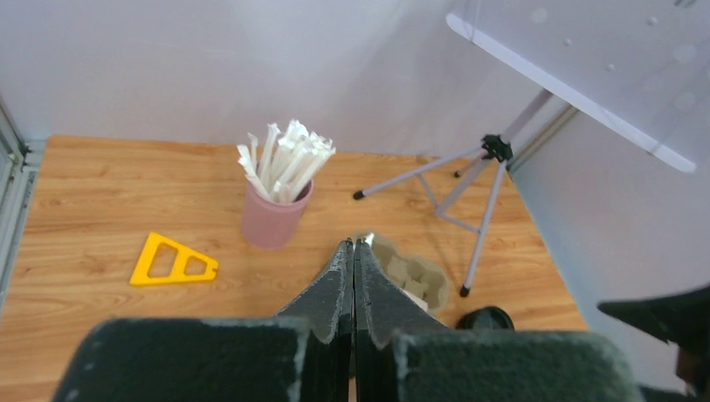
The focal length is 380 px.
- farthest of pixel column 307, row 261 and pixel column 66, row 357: pixel column 307, row 261
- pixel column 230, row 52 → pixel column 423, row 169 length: 16.4 inches
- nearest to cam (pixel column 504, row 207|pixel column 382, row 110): pixel column 382, row 110
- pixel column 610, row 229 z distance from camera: 34.9 inches
